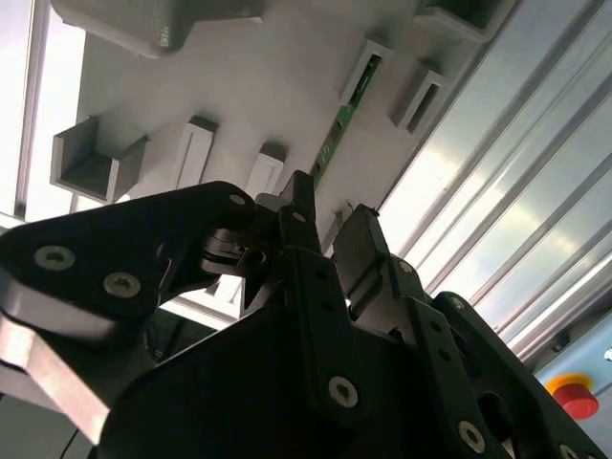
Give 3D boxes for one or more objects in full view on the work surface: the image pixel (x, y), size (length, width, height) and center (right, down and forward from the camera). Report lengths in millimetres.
1. gray plastic bracket: [370, 47]; [35, 15, 26]; [31, -87, 211] mm
2. gray plastic bracket: [414, 109]; [34, 17, 26]; [64, -76, 217] mm

